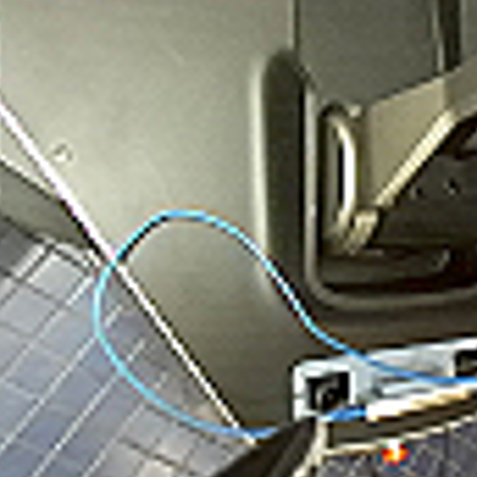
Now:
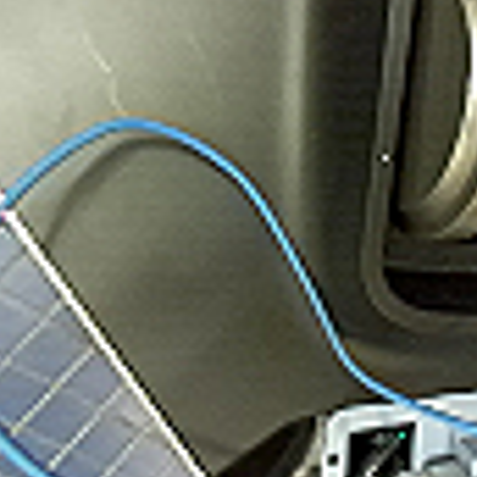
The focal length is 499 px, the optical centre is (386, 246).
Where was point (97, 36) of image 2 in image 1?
[156, 164]
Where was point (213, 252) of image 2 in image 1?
[223, 272]
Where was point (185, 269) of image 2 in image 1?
[208, 282]
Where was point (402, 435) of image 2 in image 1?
[340, 379]
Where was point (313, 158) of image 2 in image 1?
[273, 215]
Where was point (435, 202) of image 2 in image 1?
[337, 231]
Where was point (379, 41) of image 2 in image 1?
[303, 152]
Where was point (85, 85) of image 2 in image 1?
[151, 189]
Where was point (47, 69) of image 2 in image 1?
[132, 183]
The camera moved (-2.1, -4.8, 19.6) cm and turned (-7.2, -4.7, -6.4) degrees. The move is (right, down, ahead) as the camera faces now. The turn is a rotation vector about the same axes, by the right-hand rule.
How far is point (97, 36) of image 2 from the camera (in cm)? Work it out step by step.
In image 1: (156, 164)
Lens distortion: small
Corrected for the turn = (156, 164) rotated by (7.2, 4.7, 6.4) degrees = (211, 79)
Disparity in x = 211 − 97 = 114 px
Pixels from centre = 211 − 386 = -175 px
Depth = (focal length × move right − pixels from centre × move ahead) / disparity = (499 × (-2.1) − (-175) × 19.6) / 114 = (-1047.9 − (-3430)) / 114 = 2382.1 / 114 = 20.9 cm
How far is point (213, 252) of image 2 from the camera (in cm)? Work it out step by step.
In image 1: (223, 272)
Lens distortion: small
Corrected for the turn = (223, 272) rotated by (7.2, 4.7, 6.4) degrees = (268, 194)
Disparity in y = 194 − 252 = -58 px
Pixels from centre = 194 − 246 = -52 px
Depth = (focal length × move down − pixels from centre × move ahead) / disparity = (499 × (-4.8) − (-52) × 19.6) / (-58) = (-2395.2 − (-1019.2)) / (-58) = -1376 / (-58) = 23.7 cm
